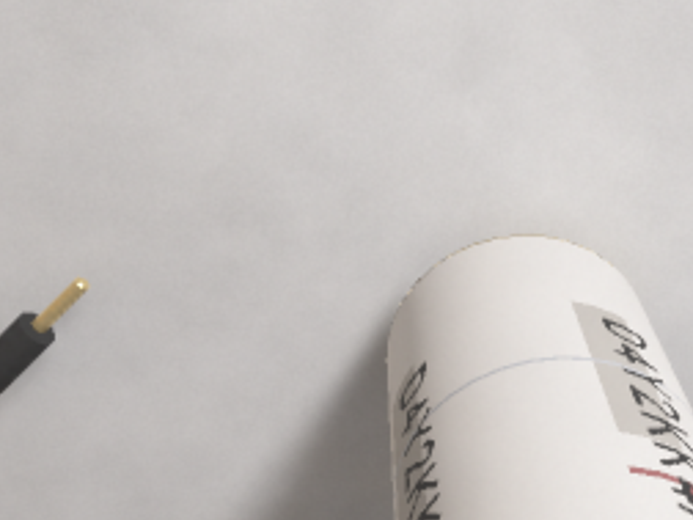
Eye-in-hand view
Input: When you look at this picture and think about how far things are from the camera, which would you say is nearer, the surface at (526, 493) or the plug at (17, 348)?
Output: the surface at (526, 493)
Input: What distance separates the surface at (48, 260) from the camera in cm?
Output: 26.8 cm
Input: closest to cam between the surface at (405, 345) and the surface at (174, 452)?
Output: the surface at (405, 345)
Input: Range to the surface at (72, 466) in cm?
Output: 29.5 cm
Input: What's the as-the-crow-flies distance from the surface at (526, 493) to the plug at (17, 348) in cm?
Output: 14.3 cm
